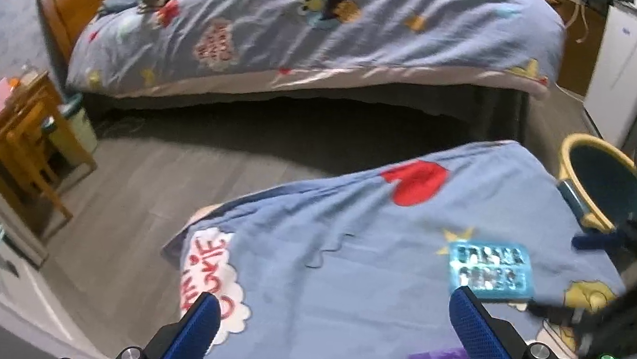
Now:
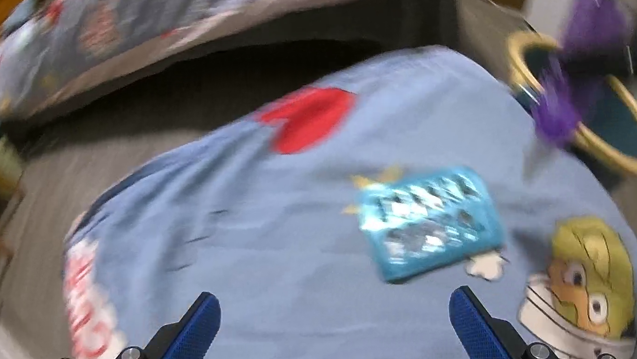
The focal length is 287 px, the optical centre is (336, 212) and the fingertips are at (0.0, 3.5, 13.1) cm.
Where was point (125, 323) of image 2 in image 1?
[252, 300]
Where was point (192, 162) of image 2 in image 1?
[328, 194]
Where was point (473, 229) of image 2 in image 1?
[514, 284]
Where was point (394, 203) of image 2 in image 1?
[472, 254]
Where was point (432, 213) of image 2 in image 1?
[490, 266]
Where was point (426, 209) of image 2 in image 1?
[488, 262]
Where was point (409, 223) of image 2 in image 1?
[475, 267]
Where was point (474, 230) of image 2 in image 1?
[515, 285]
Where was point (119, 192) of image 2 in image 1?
[256, 200]
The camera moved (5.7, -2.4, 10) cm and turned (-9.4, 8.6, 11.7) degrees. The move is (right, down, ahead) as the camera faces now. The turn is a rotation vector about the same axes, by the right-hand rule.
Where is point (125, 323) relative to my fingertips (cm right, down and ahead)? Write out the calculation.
Match in image 1: (252, 300)
Lens distortion: too large to triangulate
Depth ≈ 16.8 cm
Right of the camera ≈ -16.5 cm
Down from the camera ≈ 8.7 cm
From the fingertips = (right, down, depth) − fingertips = (-16.5, 8.7, 16.8) − (0.0, 3.5, 13.1) = (-16.5, 5.2, 3.7) cm
Would closing now pinch that exact spot? no
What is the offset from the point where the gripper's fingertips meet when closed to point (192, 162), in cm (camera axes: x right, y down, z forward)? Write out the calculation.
Match in image 1: (328, 194)
Lens distortion: too large to triangulate
Depth ≈ 22.8 cm
Right of the camera ≈ -12.7 cm
Down from the camera ≈ -4.5 cm
From the fingertips = (right, down, depth) − fingertips = (-12.7, -4.5, 22.8) − (0.0, 3.5, 13.1) = (-12.7, -8.0, 9.7) cm
Would closing now pinch that exact spot? no
